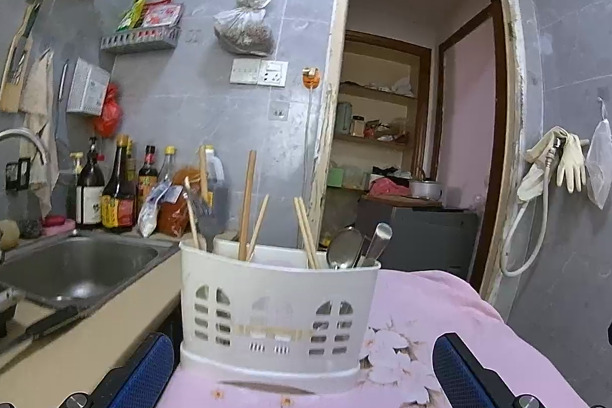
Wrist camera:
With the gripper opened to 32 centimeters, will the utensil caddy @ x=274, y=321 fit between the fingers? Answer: yes
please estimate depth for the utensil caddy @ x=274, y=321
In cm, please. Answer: 25.9 centimeters
